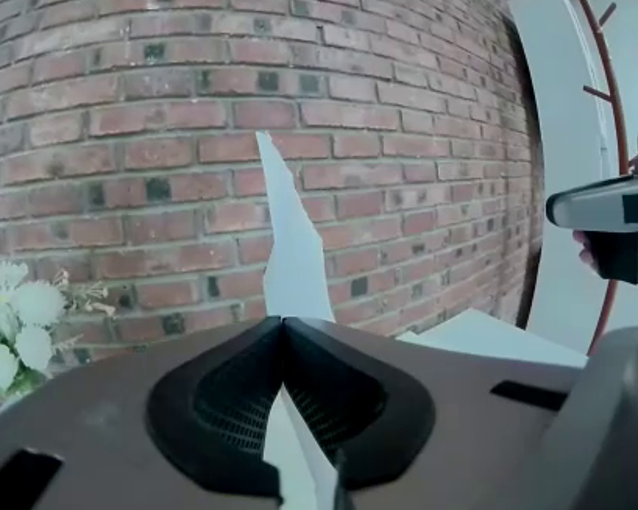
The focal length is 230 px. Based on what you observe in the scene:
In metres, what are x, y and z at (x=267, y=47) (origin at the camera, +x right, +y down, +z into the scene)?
(-0.078, -0.362, 0.307)

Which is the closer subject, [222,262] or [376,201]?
[222,262]

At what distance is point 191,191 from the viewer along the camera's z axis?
32.4cm

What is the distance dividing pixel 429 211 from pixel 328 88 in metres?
0.375

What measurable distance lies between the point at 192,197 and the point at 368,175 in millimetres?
338

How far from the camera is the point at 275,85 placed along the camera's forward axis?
334mm

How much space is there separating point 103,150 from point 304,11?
18.13 inches

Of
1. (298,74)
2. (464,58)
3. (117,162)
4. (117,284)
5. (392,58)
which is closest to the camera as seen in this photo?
(117,162)

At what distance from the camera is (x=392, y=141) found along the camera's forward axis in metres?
0.468

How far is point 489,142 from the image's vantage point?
2.111 ft

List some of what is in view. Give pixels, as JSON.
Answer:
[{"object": "sheet", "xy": [289, 248]}]

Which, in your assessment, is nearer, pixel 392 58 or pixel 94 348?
pixel 94 348

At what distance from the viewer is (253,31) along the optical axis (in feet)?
0.943

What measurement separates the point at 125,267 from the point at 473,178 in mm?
864

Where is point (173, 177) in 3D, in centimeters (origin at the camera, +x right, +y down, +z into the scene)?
(-22.3, -11.5, 30.6)

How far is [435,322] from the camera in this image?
677 millimetres

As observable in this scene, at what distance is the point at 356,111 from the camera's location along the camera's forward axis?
415 millimetres

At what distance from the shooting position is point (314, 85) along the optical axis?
364 millimetres
